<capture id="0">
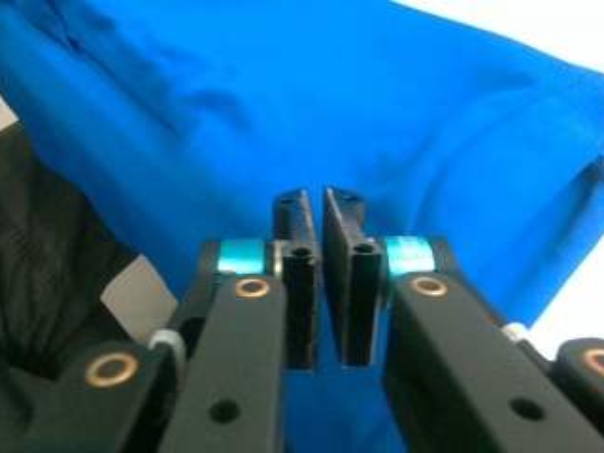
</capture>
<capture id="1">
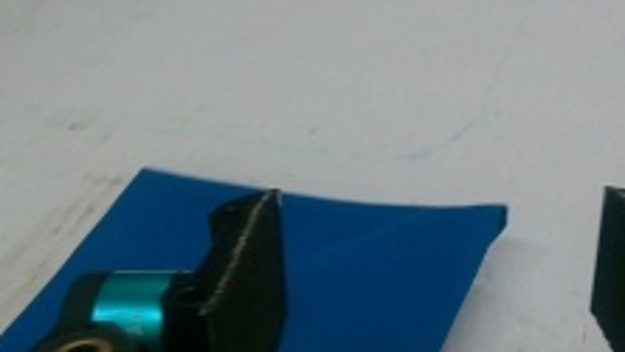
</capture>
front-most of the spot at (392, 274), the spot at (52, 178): The spot at (392, 274)
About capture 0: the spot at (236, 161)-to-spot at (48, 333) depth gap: 16.7 centimeters
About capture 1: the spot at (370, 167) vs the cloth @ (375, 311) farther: The spot at (370, 167)
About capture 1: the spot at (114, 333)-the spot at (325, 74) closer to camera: The spot at (114, 333)
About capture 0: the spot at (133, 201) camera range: 17.3 centimeters
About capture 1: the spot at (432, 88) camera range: 29.4 centimeters
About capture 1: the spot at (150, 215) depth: 27.3 centimeters
